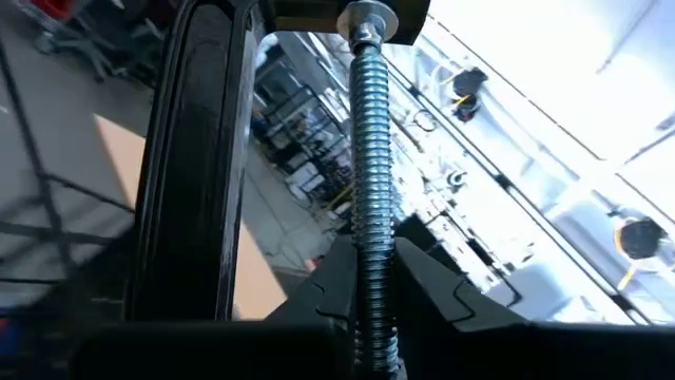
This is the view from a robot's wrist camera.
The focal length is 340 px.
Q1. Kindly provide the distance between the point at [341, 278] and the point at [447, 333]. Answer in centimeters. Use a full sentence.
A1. From the point at [341, 278] to the point at [447, 333] it is 2.5 cm.

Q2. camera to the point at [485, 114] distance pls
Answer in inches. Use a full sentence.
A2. Measured from the camera, the point at [485, 114] is 128.8 in away.

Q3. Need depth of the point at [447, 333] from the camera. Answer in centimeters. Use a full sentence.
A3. The camera is separated from the point at [447, 333] by 6.0 cm.

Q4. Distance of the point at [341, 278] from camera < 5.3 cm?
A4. nope

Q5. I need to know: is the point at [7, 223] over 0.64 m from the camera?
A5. yep

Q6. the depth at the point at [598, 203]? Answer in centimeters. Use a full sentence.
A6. The point at [598, 203] sits 262.3 cm from the camera.

